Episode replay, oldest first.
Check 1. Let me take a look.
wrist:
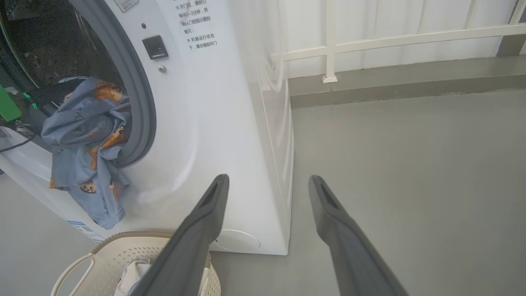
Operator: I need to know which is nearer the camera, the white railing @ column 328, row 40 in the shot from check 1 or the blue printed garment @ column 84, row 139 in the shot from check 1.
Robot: The blue printed garment.
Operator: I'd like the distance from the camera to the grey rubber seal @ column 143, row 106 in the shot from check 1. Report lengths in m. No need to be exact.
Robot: 0.27 m.
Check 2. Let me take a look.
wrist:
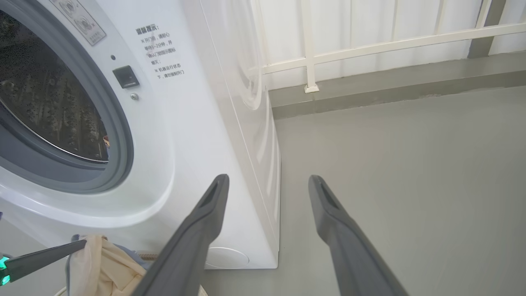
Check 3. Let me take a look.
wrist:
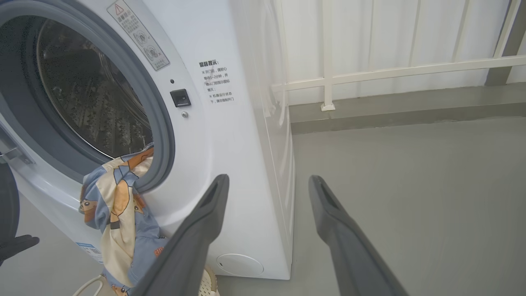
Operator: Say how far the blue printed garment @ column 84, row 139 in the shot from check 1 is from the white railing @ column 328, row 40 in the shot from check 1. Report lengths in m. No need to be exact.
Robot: 1.01 m.
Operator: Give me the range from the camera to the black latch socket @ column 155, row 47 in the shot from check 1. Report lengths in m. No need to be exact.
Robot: 0.22 m.
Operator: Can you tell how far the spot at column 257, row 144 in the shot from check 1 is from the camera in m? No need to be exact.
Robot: 0.26 m.
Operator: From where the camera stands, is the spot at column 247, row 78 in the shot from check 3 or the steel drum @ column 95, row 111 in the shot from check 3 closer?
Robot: The spot at column 247, row 78 in the shot from check 3.
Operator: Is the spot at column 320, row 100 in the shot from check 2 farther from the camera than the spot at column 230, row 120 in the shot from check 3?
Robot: Yes.
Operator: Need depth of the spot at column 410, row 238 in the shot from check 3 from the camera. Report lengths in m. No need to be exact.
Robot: 0.51 m.
